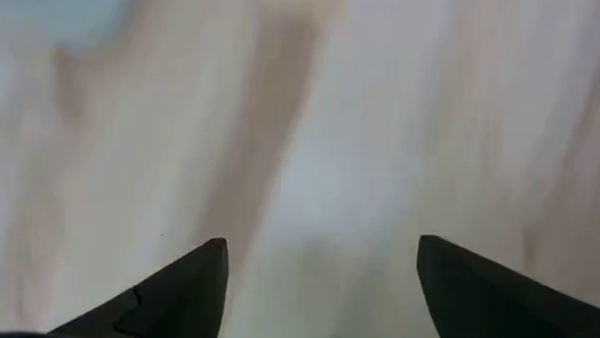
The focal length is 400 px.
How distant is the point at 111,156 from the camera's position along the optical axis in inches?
7.21

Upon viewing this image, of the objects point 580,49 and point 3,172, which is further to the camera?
point 3,172

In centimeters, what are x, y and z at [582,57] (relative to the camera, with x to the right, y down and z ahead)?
(9.8, -3.9, 14.3)

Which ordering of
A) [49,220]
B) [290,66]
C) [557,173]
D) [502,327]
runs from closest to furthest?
[502,327] < [557,173] < [290,66] < [49,220]

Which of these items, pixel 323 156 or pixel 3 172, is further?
pixel 3 172

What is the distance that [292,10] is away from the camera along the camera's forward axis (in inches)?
6.68

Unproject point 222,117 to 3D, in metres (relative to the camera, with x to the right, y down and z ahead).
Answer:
(-0.034, -0.022, 0.172)

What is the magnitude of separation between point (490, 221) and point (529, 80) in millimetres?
52

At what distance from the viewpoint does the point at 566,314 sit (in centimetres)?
6.3

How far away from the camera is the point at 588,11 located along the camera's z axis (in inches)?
5.67

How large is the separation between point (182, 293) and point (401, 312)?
101 millimetres

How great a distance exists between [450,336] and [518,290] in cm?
2.2

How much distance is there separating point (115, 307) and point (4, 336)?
0.032 meters

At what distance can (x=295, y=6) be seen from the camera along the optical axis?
0.170 meters

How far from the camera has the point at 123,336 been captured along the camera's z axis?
56 mm

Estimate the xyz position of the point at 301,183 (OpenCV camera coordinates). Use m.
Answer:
(0.000, 0.006, 0.161)

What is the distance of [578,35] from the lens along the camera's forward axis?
144mm

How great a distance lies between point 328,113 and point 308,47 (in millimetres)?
29

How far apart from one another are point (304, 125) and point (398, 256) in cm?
6.3

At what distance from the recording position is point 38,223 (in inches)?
7.44

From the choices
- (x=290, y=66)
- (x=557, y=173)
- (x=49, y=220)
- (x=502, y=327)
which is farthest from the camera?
(x=49, y=220)

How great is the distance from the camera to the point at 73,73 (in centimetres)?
19.3
